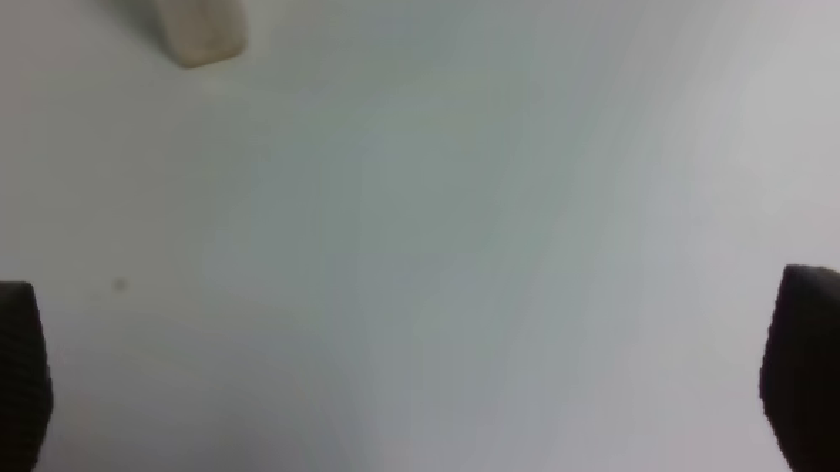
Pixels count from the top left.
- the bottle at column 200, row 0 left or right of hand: left
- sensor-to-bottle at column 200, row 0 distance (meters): 0.438
